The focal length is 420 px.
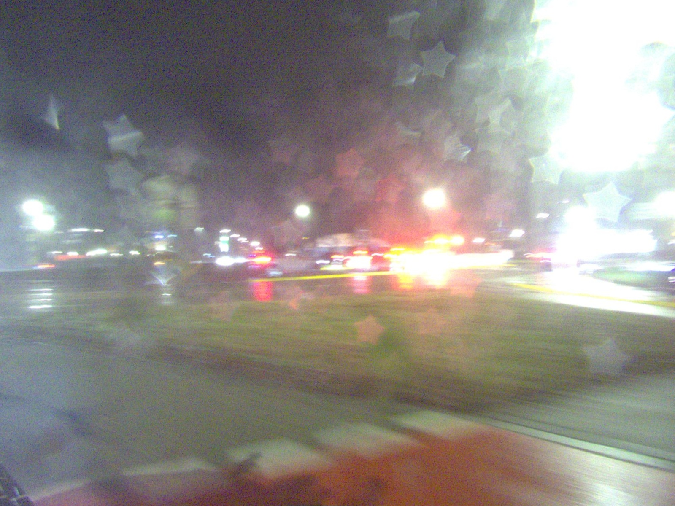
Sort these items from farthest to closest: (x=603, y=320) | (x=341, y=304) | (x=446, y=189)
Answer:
(x=446, y=189) → (x=341, y=304) → (x=603, y=320)

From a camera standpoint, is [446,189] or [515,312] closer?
[515,312]

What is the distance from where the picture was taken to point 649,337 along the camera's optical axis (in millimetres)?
5887

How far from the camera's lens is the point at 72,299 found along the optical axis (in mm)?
13783

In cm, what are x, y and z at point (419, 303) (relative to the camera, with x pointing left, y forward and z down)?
(-190, 992, 115)

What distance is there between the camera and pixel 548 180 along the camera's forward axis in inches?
508

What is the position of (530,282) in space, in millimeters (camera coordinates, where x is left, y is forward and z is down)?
(-7370, 16497, 1103)

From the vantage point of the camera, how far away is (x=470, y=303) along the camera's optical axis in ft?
31.6

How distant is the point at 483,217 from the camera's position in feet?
147

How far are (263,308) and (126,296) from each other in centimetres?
751

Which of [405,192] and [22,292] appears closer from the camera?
[405,192]

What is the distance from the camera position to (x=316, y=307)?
983 centimetres

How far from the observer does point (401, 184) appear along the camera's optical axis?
45.7ft

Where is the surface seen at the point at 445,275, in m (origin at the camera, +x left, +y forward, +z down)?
(-7.22, 28.56, 1.48)

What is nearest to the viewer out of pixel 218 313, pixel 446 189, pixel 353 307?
pixel 218 313

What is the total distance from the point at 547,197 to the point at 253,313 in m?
9.41

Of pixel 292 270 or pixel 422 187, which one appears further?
pixel 292 270

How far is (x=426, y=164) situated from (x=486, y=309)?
20.0ft

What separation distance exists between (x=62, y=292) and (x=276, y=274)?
9947 mm

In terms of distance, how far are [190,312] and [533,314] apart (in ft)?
22.4

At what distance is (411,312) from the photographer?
8566mm

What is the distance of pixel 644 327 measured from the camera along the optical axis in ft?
21.7

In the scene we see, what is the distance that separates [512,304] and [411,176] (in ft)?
19.4
